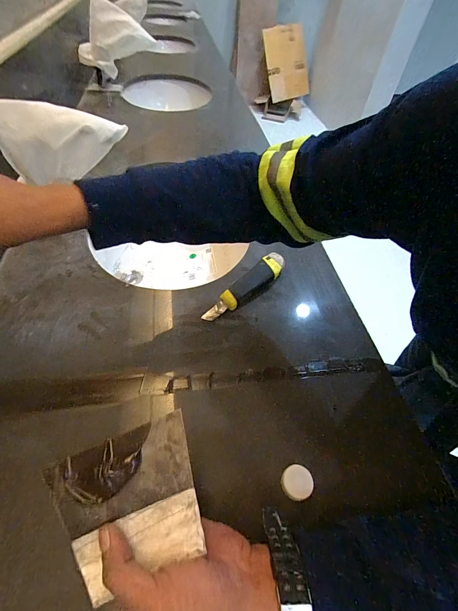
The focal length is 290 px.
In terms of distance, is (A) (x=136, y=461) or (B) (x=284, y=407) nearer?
(A) (x=136, y=461)

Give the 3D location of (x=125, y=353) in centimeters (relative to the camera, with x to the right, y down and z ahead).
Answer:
(-14.1, 6.5, 39.6)

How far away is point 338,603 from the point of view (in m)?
0.23

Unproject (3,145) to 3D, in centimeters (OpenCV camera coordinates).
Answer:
(-36.2, -25.7, 46.5)

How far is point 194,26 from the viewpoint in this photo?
2029 millimetres

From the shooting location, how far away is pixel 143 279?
0.75 m

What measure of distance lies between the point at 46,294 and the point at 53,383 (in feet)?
0.51

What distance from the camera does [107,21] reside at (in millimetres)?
920

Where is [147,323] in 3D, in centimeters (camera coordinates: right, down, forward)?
(-12.1, 2.7, 42.7)

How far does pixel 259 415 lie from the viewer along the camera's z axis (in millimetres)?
359

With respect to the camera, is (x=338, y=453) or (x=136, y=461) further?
(x=338, y=453)

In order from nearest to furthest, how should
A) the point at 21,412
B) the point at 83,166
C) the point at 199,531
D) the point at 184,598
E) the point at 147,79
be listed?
the point at 184,598
the point at 199,531
the point at 21,412
the point at 83,166
the point at 147,79

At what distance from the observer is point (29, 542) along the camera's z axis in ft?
0.90

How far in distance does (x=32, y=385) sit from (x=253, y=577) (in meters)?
0.31

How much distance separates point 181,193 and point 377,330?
58.41 inches

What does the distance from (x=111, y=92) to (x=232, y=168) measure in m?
1.09

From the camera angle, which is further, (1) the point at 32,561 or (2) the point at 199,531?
(1) the point at 32,561

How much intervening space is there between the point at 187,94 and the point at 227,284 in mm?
1198

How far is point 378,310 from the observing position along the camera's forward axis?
5.007 feet

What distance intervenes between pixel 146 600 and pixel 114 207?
0.33 meters

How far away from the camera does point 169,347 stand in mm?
407

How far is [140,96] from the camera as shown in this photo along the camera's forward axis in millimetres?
1205

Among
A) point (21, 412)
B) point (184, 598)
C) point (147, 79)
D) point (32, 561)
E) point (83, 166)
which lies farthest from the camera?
point (147, 79)
